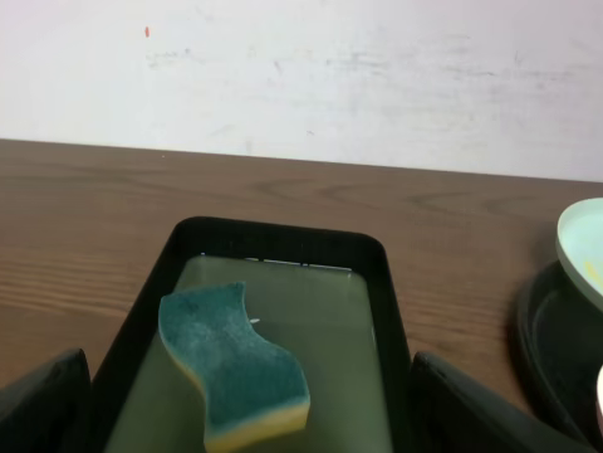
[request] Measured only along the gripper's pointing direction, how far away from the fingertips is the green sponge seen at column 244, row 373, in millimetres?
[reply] around 119mm
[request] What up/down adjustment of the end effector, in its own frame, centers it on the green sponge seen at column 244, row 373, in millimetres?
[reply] 122mm down
